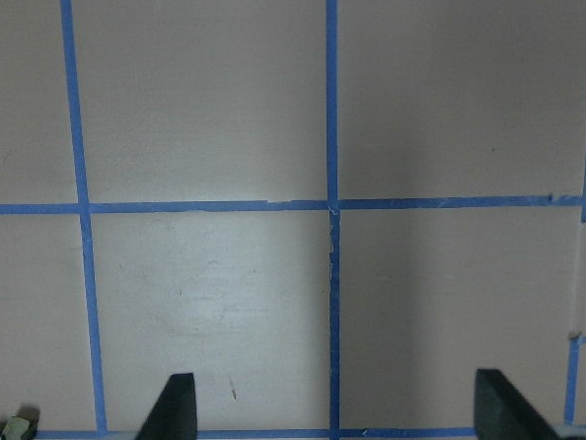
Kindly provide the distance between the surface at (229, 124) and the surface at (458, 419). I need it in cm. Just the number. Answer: 37.6
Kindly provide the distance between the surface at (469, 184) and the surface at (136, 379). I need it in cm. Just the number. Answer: 38.2
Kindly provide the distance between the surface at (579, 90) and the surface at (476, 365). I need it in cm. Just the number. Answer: 28.2
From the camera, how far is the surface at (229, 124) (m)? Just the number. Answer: 0.427
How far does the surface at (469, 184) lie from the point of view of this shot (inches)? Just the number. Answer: 17.0
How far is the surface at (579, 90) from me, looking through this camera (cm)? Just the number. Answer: 41.7
